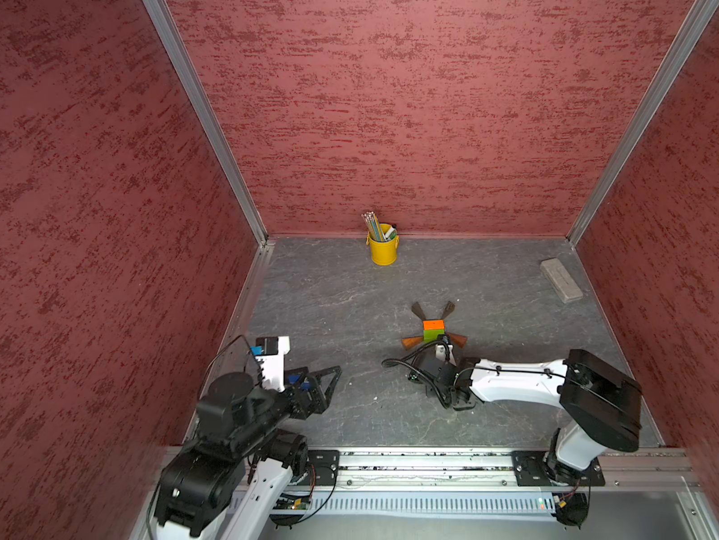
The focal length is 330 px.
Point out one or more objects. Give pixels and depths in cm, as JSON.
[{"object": "dark triangle block", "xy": [416, 308], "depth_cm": 101.3}, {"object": "orange rectangular block", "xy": [428, 324], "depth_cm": 97.0}, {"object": "aluminium front rail", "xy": [359, 469], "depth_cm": 76.5}, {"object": "yellow metal pencil bucket", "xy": [383, 253], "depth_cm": 111.9}, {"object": "white slotted cable duct", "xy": [539, 501], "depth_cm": 71.7}, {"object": "grey marbled pencil case", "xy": [557, 275], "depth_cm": 108.6}]
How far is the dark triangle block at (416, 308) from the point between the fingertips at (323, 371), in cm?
43.1
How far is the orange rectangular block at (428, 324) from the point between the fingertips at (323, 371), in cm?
40.6
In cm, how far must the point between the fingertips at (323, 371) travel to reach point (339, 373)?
5.0
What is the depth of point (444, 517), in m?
0.704
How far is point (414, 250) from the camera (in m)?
1.202
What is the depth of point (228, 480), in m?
0.419
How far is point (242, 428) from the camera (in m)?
0.457
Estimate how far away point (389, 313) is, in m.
1.025
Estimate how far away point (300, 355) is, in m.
0.936
